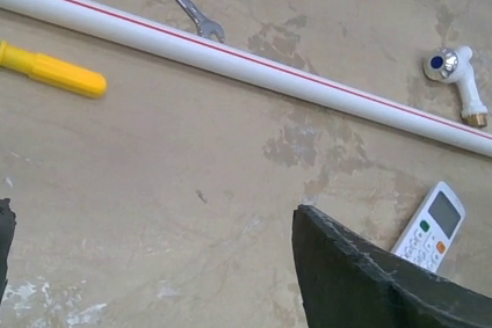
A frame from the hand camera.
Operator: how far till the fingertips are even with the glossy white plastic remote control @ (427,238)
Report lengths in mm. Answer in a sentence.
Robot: The forward offset of the glossy white plastic remote control @ (427,238) from the gripper's fingertips along the gripper's axis is 156 millimetres.
